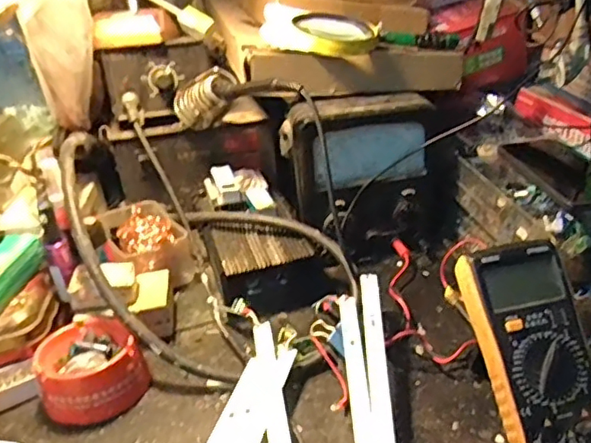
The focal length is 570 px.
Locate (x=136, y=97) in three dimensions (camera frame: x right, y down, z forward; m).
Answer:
(-0.176, -0.138, 0.693)

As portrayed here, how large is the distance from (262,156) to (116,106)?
0.581 ft

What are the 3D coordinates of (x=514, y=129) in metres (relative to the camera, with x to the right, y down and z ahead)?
(0.283, -0.119, 0.722)

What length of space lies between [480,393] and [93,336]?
0.349 metres

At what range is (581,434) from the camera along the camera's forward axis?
38.7 centimetres

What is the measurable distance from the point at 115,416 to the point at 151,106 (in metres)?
0.374

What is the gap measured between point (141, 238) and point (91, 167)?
0.536 ft

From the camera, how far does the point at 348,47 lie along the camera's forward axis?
61.8 cm

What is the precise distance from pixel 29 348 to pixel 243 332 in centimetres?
18.9

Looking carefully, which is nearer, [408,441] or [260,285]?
[408,441]

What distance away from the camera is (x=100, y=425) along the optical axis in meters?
0.492

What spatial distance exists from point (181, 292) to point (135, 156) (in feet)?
0.600

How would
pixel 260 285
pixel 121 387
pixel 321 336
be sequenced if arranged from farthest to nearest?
pixel 260 285, pixel 321 336, pixel 121 387

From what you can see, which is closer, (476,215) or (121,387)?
(121,387)

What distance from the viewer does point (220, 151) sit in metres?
0.750

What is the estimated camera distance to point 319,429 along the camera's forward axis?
1.509ft

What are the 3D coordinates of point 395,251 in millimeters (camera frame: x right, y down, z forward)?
(120, 36, 679)

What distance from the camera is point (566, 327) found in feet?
1.385

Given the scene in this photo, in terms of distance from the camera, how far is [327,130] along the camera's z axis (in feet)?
2.008

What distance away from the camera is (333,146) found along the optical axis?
24.37 inches

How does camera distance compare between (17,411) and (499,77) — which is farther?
(499,77)

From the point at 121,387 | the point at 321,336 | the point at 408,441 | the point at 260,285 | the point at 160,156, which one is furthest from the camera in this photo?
the point at 160,156

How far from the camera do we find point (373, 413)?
0.427 m
